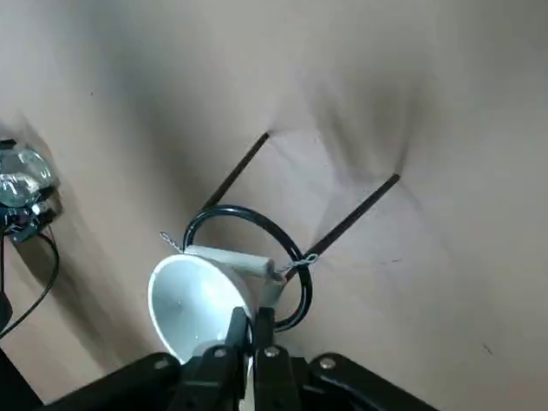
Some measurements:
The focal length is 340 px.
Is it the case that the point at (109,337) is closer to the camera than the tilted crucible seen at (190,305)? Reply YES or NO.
NO
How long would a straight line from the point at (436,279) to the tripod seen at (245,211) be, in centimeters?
19 cm
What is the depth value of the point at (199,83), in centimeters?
29 cm
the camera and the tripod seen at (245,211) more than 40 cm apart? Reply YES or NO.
NO
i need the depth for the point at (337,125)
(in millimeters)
255 mm
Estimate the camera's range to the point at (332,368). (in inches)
4 in
